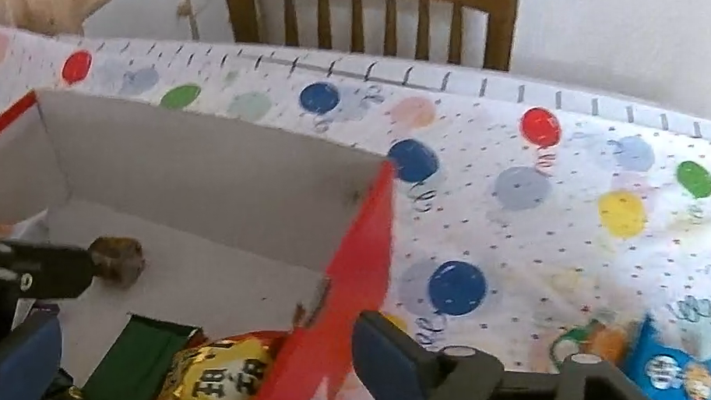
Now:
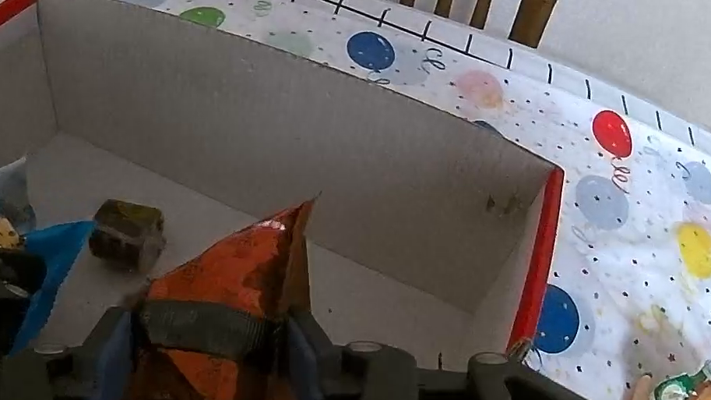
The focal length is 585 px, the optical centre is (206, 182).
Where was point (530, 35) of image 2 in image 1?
[501, 52]
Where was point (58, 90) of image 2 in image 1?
[64, 164]
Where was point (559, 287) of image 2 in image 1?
[467, 262]
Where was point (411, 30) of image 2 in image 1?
[356, 73]
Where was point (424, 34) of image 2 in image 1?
[367, 75]
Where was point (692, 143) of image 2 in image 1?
[630, 120]
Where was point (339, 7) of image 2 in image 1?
[294, 66]
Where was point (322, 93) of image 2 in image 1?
[223, 138]
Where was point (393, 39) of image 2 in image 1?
[339, 84]
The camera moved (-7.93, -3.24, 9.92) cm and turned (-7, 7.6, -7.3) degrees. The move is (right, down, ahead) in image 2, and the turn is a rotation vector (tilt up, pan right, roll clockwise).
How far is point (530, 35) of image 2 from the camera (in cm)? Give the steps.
In image 1: (501, 52)
Lens distortion: too large to triangulate
Estimated depth ≈ 64.1 cm
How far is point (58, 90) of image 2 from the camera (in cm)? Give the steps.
In image 1: (64, 164)
Lens distortion: small
With the camera's turn undone = (64, 164) rotated by (7, -7.6, 7.3) degrees = (-15, 65)
Parallax in x = -15 - 58 = -73 px
Pixels from centre = -15 - 206 = -221 px
Depth = (focal length · move right - pixels from centre · move ahead) / parallax = (585 · (-7.93) - (-221) · 9.92) / (-73) = (-4639.05 - (-2192.32)) / (-73) = -2446.73 / (-73) = 33.5 cm
